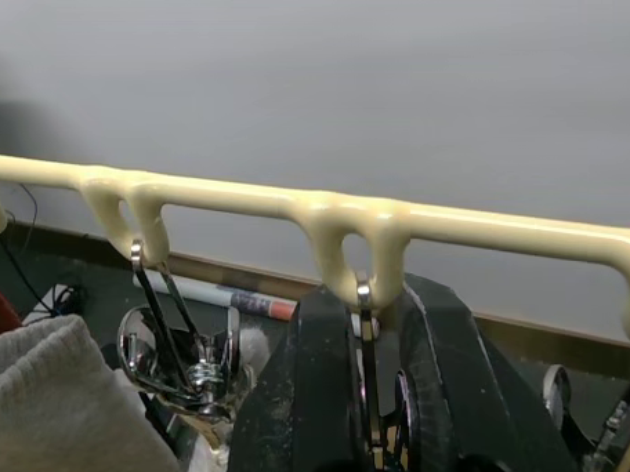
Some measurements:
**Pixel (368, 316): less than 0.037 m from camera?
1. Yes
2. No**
2. No

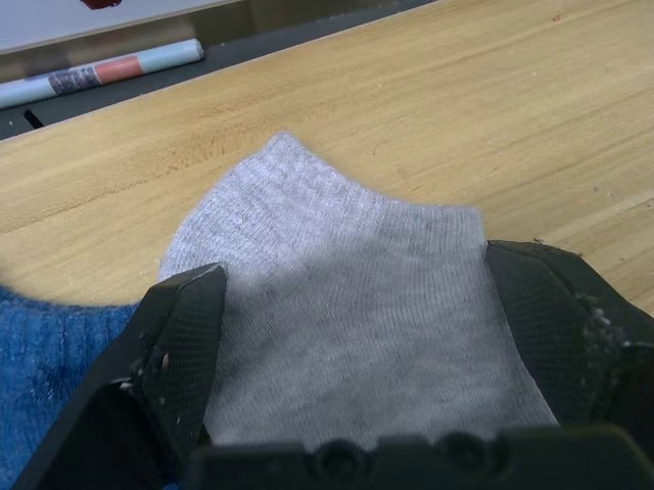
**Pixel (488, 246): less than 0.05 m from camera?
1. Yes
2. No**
2. No

